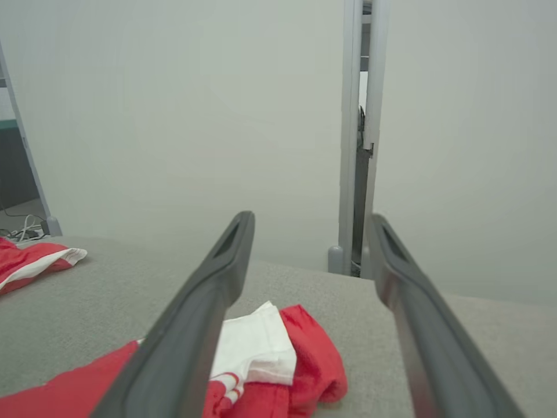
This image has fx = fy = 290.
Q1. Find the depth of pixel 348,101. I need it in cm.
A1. 61.4 centimetres

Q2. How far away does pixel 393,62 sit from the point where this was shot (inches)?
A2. 22.2 inches

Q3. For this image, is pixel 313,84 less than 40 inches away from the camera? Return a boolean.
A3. true

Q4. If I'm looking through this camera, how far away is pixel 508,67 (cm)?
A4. 48.5 centimetres

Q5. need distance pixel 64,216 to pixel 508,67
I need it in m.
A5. 1.396 metres

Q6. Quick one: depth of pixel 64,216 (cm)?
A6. 112.6 centimetres

